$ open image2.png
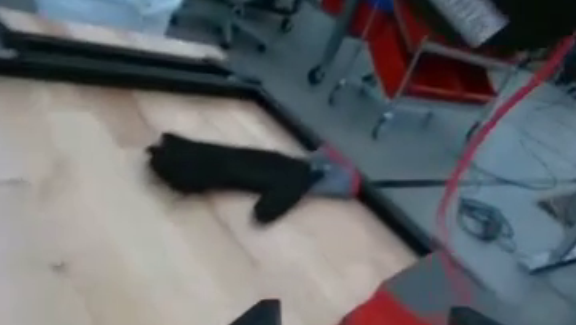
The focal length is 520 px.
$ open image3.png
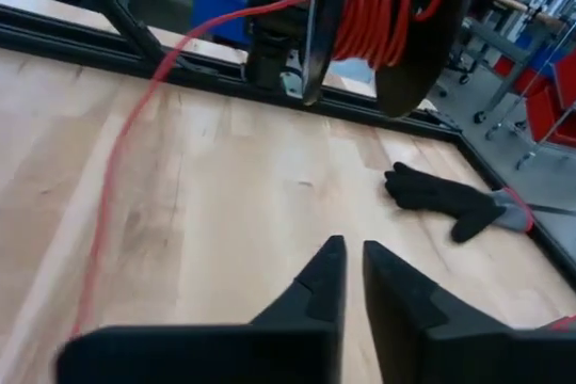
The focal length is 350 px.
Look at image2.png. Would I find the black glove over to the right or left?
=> left
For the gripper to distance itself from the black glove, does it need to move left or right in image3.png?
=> left
